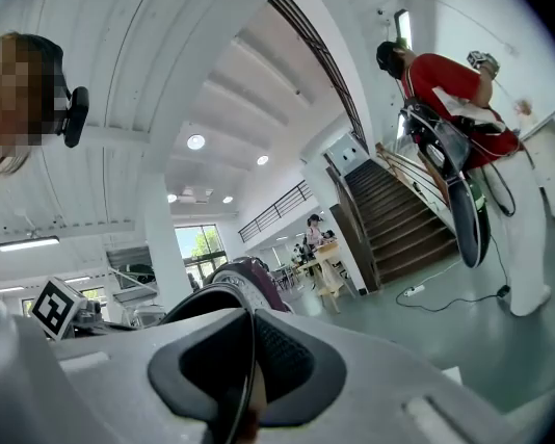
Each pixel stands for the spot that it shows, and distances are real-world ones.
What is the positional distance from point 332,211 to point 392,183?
2.277 m

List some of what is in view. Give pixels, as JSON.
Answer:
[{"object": "pot", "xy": [196, 297]}]

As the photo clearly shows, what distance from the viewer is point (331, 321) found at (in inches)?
67.12

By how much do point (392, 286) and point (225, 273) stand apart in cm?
215.8

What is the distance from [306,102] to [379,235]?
5.335 m

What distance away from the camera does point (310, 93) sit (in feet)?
15.829

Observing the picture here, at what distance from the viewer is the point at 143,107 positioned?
38.12 inches

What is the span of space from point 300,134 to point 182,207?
563.7cm

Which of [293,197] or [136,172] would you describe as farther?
[293,197]

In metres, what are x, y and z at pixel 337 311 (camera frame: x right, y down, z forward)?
(0.806, 1.140, 1.839)

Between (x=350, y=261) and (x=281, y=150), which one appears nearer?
(x=350, y=261)

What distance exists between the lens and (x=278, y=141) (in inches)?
246.23

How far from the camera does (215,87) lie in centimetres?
337.8

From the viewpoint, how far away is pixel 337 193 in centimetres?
323.7

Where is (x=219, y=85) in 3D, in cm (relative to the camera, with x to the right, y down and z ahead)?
(-144.5, -383.8, 341.6)

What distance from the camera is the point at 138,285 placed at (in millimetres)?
1040

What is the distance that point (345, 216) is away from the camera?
212.3 cm

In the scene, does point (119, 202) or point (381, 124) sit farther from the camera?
point (381, 124)
